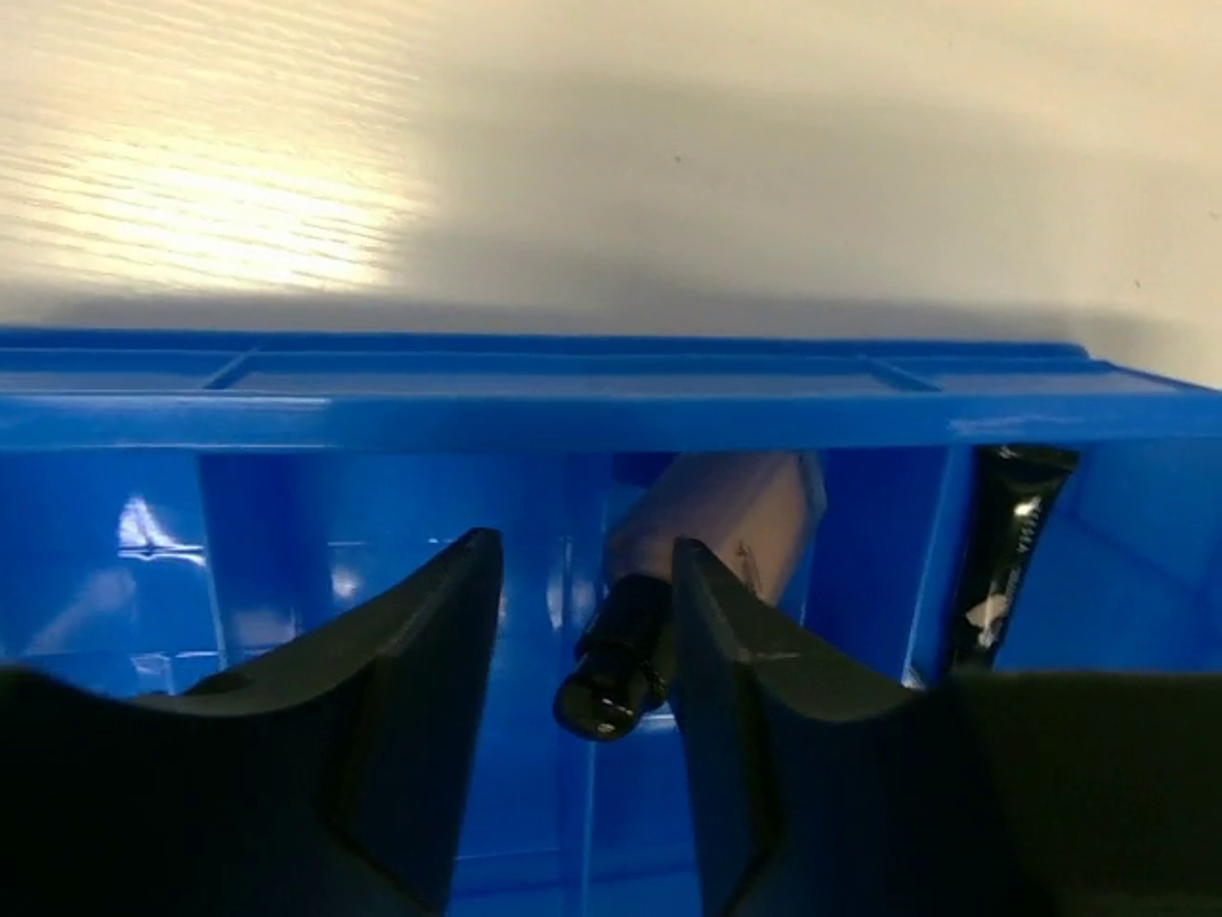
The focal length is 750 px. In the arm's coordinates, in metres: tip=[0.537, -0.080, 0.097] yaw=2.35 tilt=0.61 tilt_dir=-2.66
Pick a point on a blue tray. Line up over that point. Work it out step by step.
Blue tray: at (176, 562)
Where the gripper would land: (540, 448)
Gap right in the image ≈ -0.104 m
Gap up in the image ≈ -0.030 m
Image right, in the arm's axes = (cos(yaw), sin(yaw)) = (cos(2.35), sin(2.35)) = (-0.703, 0.711)
Image up, in the arm's axes = (-sin(yaw), cos(yaw)) = (-0.711, -0.703)
Move = gap right × image right + gap up × image up = -0.104 × (-0.703, 0.711) + (-0.030) × (-0.711, -0.703) = (0.094, -0.053) m
Target = tip + move = (0.537, -0.080) + (0.094, -0.053) = (0.631, -0.133) m
Length of the move = √(0.094² + (-0.053)²) = 0.108 m
Lined up before the move (within 0.02 m)? 0.108 ≥ 0.02, so no
